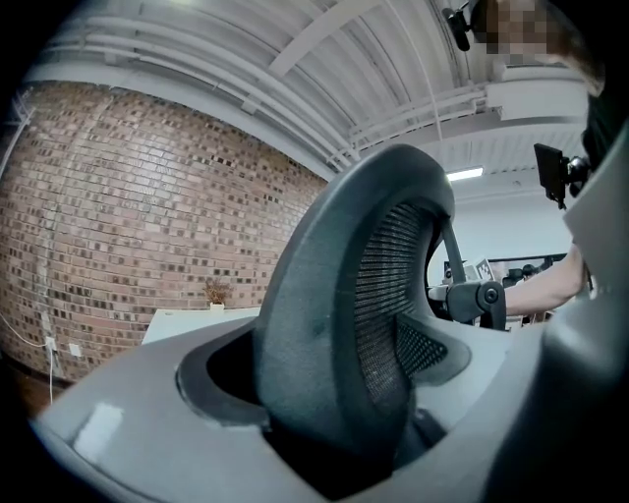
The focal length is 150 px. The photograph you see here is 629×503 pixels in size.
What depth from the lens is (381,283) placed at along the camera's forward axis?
0.351ft

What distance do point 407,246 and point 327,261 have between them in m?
0.086

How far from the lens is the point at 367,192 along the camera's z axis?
0.262 ft

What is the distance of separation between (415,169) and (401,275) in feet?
0.287

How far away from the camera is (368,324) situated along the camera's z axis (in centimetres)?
10.0

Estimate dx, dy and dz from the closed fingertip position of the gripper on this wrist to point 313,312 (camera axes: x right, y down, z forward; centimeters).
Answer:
(-1.0, -2.1, -4.0)

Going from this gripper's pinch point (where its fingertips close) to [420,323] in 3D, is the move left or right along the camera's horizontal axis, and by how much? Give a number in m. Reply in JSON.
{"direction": "right", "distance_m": 0.059}

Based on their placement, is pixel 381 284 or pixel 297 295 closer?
pixel 297 295

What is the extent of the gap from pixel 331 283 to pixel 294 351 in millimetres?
40

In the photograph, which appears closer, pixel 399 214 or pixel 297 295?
pixel 297 295

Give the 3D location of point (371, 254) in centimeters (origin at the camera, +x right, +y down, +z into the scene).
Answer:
(3.8, 0.5, 10.2)

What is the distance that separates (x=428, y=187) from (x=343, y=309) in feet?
0.387

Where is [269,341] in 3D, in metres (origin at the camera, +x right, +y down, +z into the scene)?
(-0.024, 0.046, 0.064)

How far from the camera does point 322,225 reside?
0.073m

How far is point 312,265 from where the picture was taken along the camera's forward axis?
71 mm

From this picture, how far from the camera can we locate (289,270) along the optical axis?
0.069 m

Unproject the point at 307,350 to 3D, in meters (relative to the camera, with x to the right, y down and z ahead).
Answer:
(-0.005, 0.054, 0.068)

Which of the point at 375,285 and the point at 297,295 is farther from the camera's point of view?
the point at 375,285

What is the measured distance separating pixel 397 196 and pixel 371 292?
7.1cm

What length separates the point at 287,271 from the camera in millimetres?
69

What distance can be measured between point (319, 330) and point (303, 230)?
0.052 meters

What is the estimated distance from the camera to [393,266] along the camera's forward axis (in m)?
0.112

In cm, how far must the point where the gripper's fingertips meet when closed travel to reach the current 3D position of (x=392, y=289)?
5.7

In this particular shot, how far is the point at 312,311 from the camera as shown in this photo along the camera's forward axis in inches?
2.75

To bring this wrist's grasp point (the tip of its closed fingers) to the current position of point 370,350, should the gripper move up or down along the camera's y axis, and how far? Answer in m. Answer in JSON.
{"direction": "down", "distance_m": 0.027}
